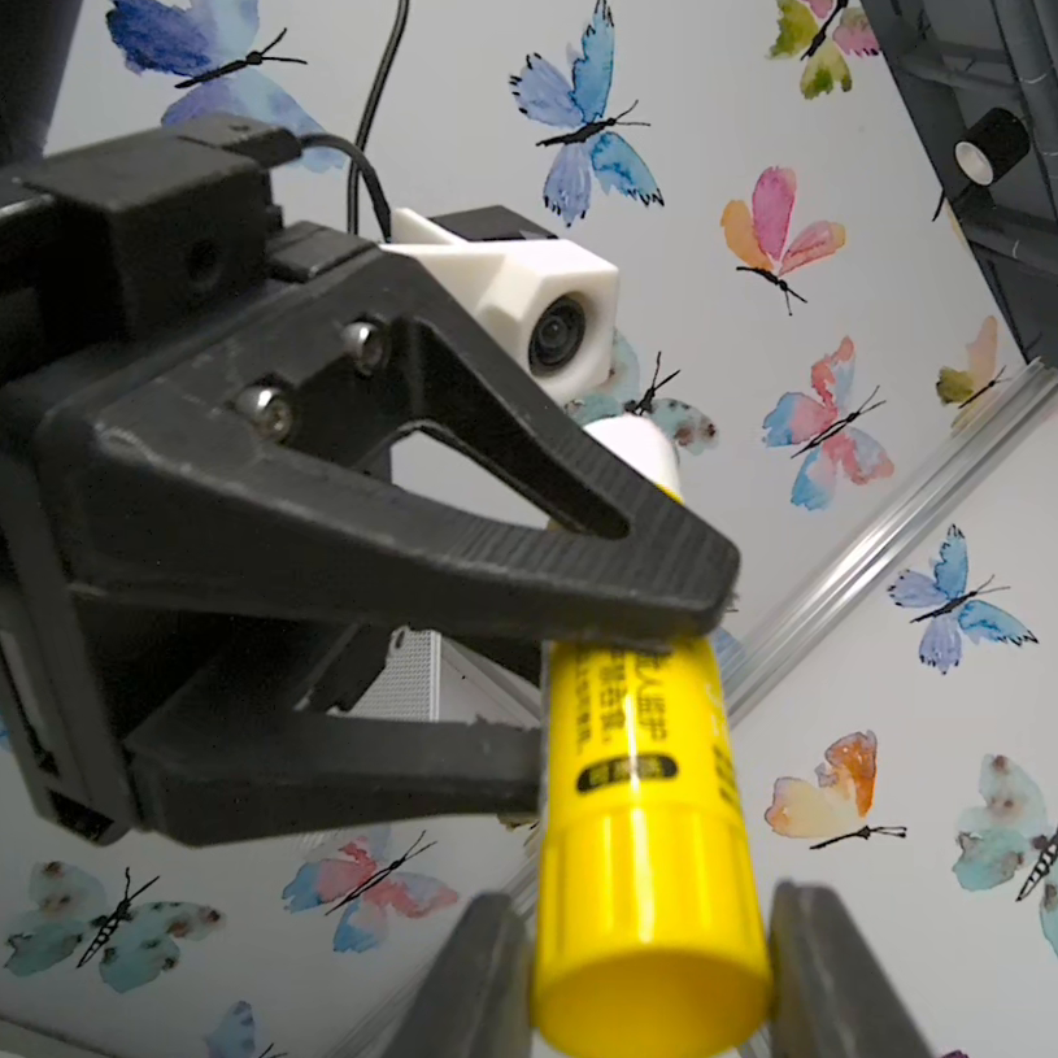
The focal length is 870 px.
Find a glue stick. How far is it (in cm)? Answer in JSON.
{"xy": [653, 956], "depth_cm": 7.7}
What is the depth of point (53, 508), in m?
0.093
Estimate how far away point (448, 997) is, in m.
0.078
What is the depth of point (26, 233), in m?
0.098
